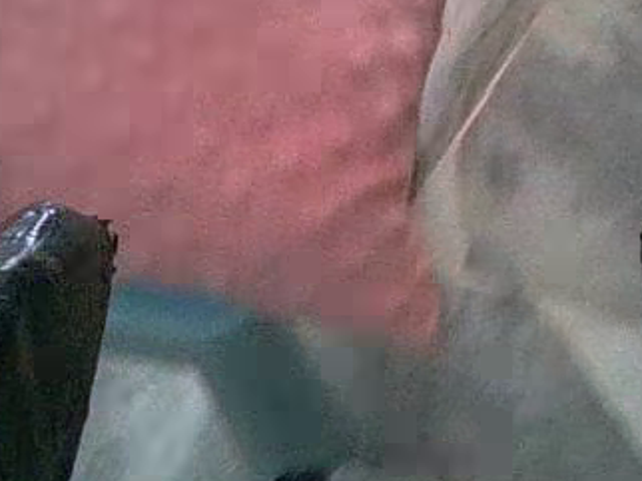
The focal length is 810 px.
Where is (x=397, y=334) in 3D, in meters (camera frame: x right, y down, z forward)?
(0.023, 0.028, 0.244)

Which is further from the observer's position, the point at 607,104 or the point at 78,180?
the point at 607,104

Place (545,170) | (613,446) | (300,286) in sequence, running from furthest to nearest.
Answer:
(545,170) > (613,446) > (300,286)

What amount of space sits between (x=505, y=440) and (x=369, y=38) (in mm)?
381

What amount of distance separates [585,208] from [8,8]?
0.48 meters

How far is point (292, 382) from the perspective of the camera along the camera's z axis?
366mm

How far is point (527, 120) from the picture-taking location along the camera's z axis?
2.205 ft

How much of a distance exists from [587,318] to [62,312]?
1.820ft

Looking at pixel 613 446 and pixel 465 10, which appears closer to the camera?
pixel 613 446

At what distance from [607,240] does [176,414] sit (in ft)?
1.13

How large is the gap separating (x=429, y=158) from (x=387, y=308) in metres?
0.44

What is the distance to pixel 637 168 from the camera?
25.26 inches

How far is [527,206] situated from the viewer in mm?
636

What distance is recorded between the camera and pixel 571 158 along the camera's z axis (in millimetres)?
651

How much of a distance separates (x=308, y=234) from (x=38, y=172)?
3.31 inches

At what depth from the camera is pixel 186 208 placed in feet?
0.78

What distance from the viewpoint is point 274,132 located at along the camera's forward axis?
239mm

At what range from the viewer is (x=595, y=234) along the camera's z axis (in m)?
0.62

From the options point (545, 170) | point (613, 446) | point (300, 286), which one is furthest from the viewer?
point (545, 170)

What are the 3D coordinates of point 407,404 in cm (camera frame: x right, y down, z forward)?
(6.2, 11.4, 57.8)

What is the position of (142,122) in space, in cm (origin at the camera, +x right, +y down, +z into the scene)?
(-5.3, -3.5, 24.2)

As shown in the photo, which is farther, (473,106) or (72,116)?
(473,106)

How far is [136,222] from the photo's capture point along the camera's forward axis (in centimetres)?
23.9
